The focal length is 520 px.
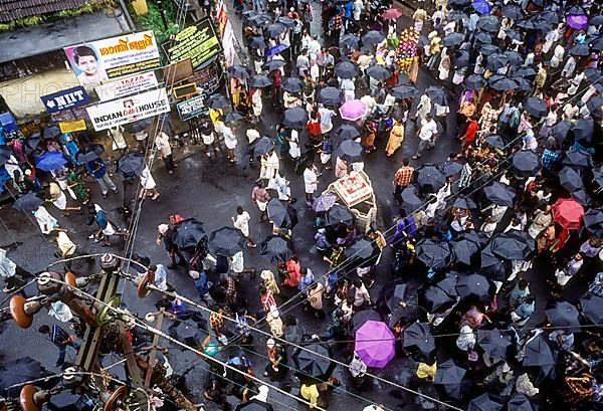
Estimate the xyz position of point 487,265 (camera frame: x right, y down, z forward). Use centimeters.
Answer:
(401, 130, 1122)

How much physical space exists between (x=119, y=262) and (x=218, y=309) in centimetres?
655

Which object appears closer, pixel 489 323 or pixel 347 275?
pixel 489 323

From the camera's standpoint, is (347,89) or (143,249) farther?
(347,89)

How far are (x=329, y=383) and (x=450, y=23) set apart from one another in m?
13.8

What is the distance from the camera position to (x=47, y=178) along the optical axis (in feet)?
52.2

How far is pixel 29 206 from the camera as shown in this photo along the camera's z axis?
12484 millimetres

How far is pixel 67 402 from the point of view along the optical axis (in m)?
9.08

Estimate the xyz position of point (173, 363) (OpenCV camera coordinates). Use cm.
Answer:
(-285, 351, 1159)

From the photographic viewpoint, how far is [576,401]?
10023 mm

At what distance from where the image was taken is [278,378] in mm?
11320

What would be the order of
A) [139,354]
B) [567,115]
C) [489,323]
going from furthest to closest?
[567,115] → [489,323] → [139,354]

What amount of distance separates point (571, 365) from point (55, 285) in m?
9.58

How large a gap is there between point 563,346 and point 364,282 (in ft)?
14.8

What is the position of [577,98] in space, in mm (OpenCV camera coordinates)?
(8869, -3425, 16766)

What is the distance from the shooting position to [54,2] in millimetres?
16500

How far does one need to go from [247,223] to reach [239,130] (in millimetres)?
4670

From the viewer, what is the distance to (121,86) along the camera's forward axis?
14.5 metres

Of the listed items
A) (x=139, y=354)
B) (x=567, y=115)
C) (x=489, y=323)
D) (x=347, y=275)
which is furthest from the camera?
(x=567, y=115)

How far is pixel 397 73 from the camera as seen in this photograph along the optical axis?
1770cm

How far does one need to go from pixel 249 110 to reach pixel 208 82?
1607 millimetres

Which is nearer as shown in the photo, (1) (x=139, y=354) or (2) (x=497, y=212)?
(1) (x=139, y=354)

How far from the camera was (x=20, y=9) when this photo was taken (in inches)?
640
